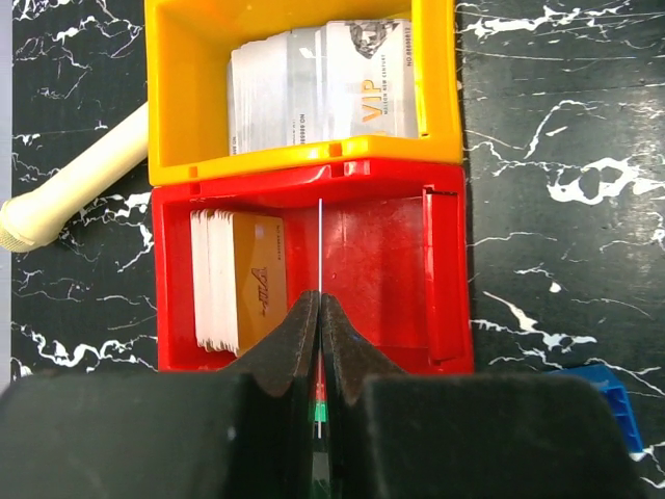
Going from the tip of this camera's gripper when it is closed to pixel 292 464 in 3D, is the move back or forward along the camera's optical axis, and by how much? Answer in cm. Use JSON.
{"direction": "back", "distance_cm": 8.9}

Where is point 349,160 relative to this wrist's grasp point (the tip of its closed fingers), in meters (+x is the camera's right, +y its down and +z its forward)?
(0.014, -0.064, 0.052)

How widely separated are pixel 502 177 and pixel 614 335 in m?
0.109

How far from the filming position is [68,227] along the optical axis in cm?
38.8

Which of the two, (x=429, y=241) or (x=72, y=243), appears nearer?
(x=429, y=241)

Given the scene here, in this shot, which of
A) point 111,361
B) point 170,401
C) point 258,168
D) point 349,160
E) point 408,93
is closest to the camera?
point 170,401

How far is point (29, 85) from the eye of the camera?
0.406 m

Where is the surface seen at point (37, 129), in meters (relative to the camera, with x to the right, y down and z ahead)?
(-0.288, -0.124, 0.403)

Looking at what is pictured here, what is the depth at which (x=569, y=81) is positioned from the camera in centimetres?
23.1

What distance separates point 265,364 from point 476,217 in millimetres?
206

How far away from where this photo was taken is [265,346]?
0.301ft

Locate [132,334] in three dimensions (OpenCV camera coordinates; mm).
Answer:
(-171, 72, 360)

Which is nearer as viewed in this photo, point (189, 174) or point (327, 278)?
point (189, 174)

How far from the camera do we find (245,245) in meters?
0.265

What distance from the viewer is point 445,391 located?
0.033m

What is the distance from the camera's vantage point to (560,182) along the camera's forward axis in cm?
23.4

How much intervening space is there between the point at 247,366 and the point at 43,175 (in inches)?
16.90

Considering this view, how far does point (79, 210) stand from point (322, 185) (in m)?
0.285

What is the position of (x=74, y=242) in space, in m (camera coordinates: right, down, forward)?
(-0.240, -0.010, 0.386)

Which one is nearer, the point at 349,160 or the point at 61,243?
the point at 349,160

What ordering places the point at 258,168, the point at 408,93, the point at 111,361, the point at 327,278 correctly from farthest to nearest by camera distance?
the point at 111,361
the point at 327,278
the point at 408,93
the point at 258,168

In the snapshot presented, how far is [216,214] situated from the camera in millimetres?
262

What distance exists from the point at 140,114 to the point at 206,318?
0.171 metres

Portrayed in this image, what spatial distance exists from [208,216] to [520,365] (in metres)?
0.215

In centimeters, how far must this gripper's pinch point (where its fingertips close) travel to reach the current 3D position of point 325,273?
13.8

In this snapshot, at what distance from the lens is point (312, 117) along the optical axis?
10.54 inches

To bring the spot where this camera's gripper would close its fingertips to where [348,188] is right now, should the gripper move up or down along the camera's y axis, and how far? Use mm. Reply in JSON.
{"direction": "up", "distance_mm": 53}
